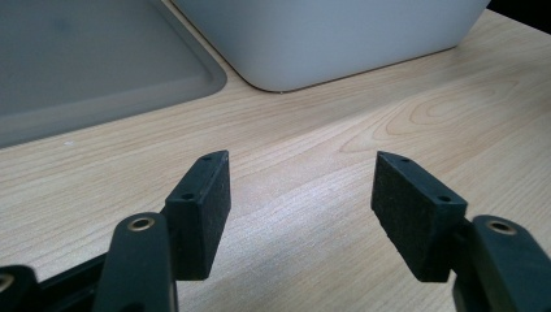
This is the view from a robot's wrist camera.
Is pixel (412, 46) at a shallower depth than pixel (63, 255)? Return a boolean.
False
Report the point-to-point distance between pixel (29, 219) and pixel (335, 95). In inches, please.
Around 8.0 inches, point to point.
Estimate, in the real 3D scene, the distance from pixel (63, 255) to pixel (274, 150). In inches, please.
Straight line: 4.5 inches.
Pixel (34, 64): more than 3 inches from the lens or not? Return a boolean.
True
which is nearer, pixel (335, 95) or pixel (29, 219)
Closer: pixel (29, 219)
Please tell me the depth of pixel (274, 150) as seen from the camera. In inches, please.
Around 6.8 inches.
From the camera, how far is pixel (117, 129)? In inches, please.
Estimated at 6.5 inches.
